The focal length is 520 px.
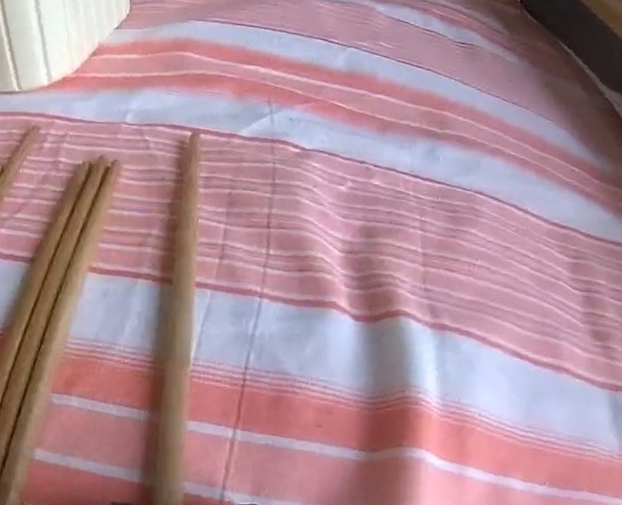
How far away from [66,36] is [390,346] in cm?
20.1

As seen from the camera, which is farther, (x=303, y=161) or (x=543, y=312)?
(x=303, y=161)

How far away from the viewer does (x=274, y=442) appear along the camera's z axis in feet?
0.423

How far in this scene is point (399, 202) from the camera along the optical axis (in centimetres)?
20.6

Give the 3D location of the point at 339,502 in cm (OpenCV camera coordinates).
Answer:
(0.9, 6.2, 12.1)

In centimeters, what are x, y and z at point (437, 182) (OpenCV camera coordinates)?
(5.6, -3.2, 22.2)

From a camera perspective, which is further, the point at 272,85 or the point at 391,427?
the point at 272,85

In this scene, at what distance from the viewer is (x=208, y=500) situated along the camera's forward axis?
4.54 inches

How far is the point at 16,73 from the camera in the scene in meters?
0.210

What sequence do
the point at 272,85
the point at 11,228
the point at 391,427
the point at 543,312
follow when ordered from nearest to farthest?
the point at 391,427
the point at 11,228
the point at 543,312
the point at 272,85

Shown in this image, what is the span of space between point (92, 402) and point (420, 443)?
90mm

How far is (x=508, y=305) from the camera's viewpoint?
7.21 inches

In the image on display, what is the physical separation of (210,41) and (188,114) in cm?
7.4

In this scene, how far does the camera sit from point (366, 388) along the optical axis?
0.145m

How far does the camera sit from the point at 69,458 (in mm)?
113

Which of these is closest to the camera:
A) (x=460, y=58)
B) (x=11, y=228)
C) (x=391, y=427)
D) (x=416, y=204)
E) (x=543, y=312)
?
(x=391, y=427)

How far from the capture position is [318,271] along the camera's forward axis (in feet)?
0.563

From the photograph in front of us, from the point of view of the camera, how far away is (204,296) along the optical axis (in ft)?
0.512

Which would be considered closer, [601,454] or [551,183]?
[601,454]

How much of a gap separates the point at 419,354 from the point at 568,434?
0.201 ft

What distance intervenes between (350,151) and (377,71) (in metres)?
0.086

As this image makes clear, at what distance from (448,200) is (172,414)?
144 millimetres

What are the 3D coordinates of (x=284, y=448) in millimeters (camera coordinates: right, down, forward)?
(-6, 51, 129)
